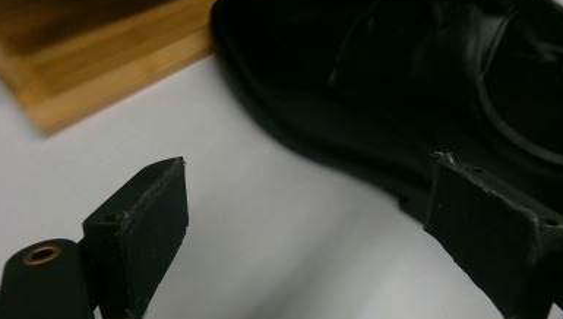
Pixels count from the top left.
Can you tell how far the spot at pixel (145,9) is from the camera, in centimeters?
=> Maybe 27.6 cm.
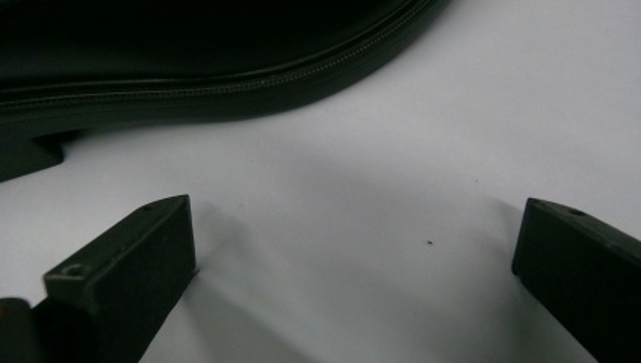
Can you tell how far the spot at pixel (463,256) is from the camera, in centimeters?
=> Maybe 13.2 cm.
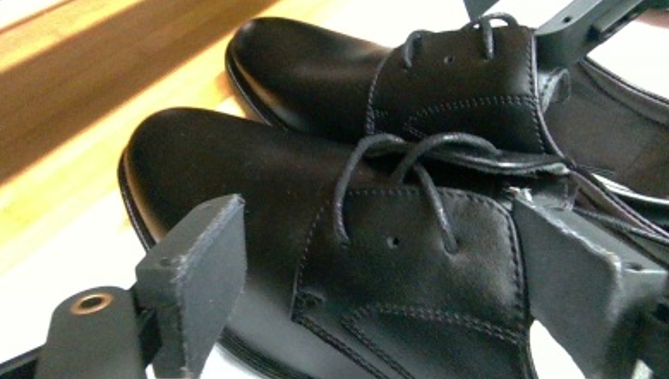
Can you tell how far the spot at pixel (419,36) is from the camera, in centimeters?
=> Maybe 17.5 cm.
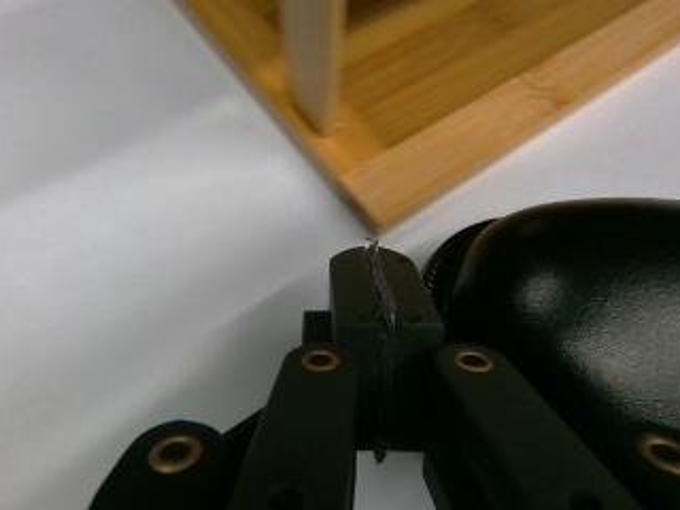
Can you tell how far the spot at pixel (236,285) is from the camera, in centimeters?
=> Maybe 13.8 cm.
